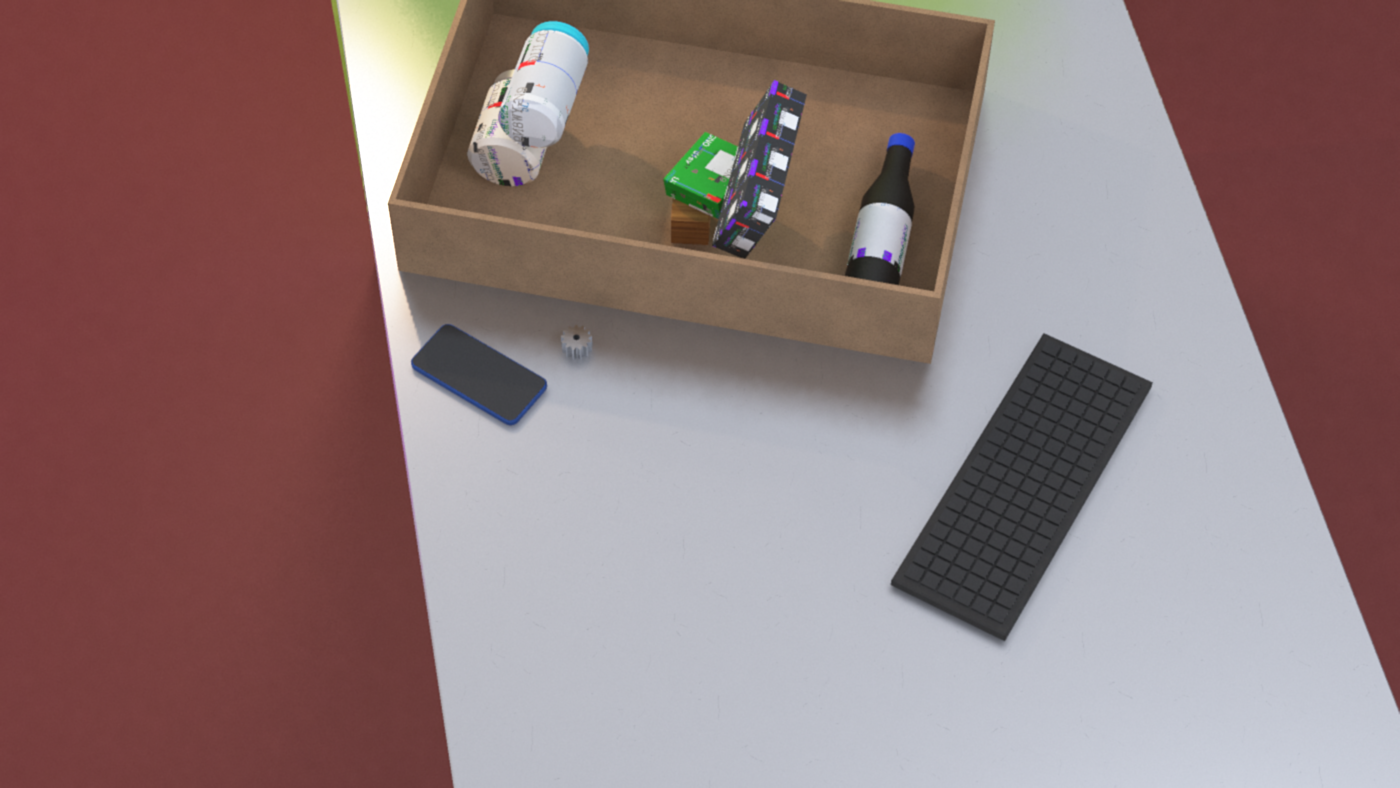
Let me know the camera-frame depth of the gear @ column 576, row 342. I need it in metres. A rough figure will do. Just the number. 2.7
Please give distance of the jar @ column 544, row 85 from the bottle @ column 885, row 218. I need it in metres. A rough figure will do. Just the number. 0.4
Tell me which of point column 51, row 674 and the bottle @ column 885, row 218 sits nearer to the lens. bottle @ column 885, row 218
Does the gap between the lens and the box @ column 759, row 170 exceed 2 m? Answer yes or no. Yes.
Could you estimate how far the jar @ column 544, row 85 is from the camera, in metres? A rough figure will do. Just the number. 2.7
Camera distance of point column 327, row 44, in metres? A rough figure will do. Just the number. 4.0
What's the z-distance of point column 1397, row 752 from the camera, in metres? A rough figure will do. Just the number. 2.4
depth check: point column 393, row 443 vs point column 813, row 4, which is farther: point column 393, row 443
